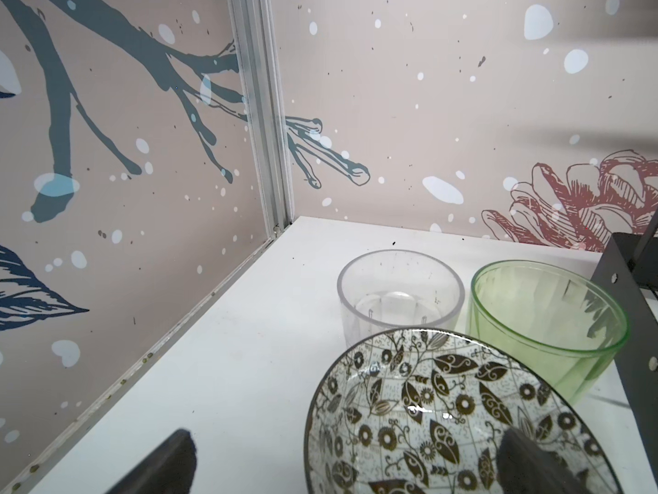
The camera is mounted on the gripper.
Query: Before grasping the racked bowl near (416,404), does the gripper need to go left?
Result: No.
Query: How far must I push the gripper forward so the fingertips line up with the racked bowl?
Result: 6.0 cm in the pointing direction.
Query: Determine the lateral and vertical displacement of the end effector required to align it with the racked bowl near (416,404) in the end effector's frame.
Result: Go 4.3 cm right and 5.5 cm down.
